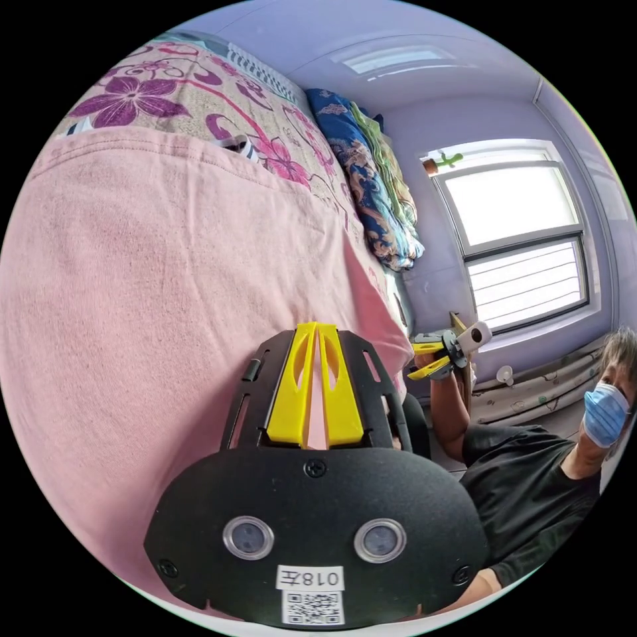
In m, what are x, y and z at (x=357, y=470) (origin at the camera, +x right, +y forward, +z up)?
(0.011, 0.045, -0.043)

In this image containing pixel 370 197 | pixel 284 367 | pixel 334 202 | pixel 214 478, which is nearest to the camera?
pixel 214 478

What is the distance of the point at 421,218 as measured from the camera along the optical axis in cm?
110.2

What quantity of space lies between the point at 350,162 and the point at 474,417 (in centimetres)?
177.5

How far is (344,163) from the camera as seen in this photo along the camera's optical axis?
0.60 metres

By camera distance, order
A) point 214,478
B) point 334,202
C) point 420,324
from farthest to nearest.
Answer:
1. point 420,324
2. point 334,202
3. point 214,478

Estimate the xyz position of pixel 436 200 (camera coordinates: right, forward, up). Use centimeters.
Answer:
(84.0, 101.8, 89.9)

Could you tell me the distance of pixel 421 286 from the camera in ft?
4.05

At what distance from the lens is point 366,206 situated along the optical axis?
0.60 meters

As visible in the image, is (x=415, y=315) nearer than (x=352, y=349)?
No

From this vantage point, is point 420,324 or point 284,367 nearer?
point 284,367

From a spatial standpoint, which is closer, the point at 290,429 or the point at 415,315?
the point at 290,429

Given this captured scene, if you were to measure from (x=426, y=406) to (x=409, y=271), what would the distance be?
3.543ft

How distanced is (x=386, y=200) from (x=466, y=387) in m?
1.07

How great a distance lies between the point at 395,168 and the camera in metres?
0.81

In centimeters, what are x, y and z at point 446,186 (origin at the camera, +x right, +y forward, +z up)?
(95.5, 98.9, 104.2)

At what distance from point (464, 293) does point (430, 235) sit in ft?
1.60

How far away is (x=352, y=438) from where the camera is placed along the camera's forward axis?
0.198ft

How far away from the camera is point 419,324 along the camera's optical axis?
1309 millimetres

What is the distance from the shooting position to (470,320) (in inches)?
45.61

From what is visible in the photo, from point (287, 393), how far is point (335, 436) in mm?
28

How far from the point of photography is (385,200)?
24.53 inches

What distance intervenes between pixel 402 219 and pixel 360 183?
26.7cm
